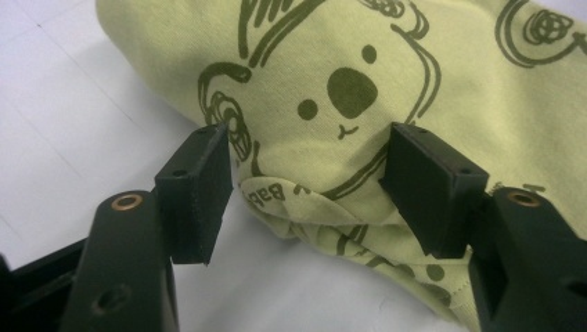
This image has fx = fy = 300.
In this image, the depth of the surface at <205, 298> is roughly 12 centimeters.
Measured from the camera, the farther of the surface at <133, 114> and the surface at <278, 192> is the surface at <133, 114>.
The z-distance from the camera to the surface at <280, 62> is 10 centimeters.
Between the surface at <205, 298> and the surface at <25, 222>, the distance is 8 centimeters.
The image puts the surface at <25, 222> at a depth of 12 centimeters.
